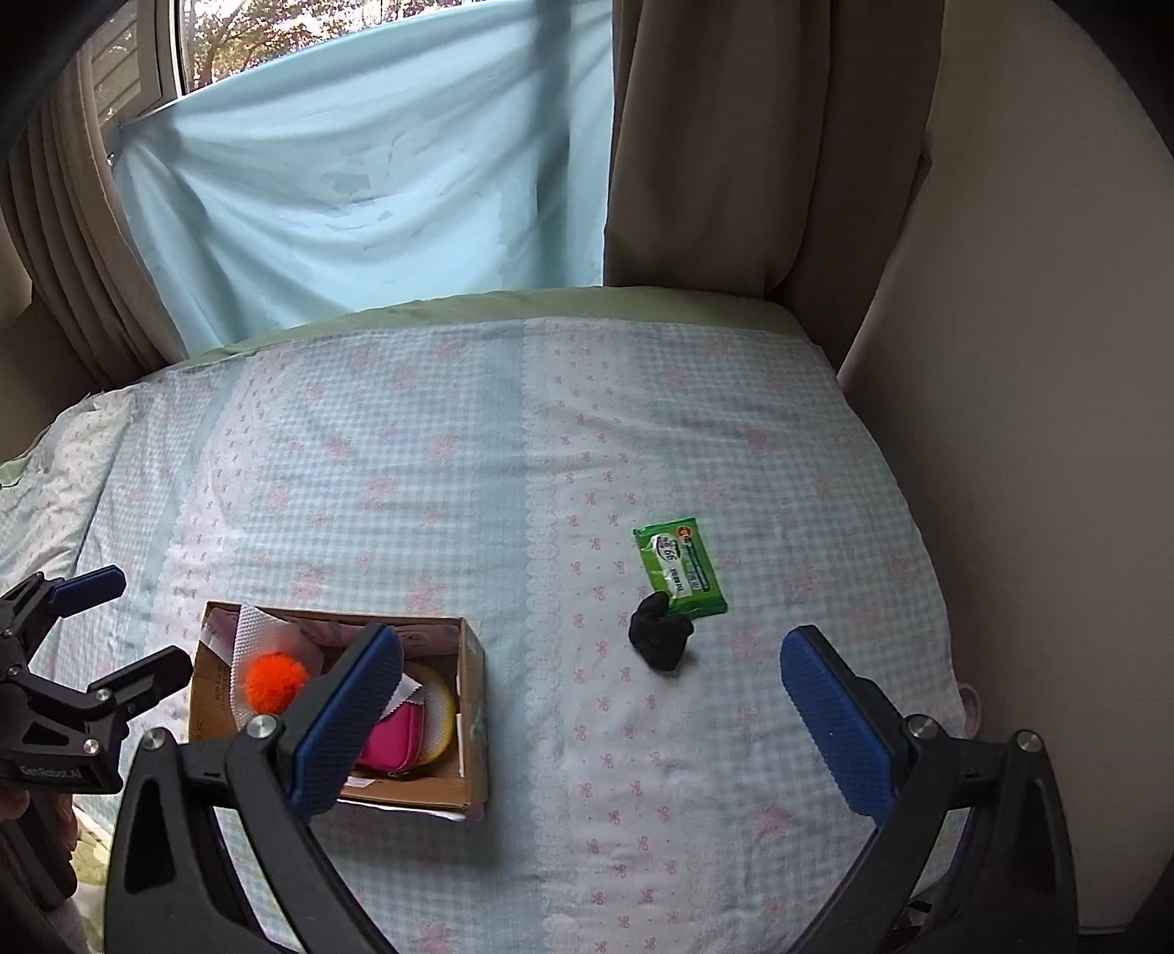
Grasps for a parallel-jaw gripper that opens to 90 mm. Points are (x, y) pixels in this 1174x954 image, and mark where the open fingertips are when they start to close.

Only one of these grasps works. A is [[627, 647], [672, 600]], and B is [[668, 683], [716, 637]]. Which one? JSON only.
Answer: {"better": "A", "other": "misses"}

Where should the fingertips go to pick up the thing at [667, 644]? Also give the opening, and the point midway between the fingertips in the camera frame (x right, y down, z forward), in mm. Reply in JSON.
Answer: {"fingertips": [[624, 657], [689, 605]], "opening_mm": 90, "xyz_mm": [73, 134, 454]}

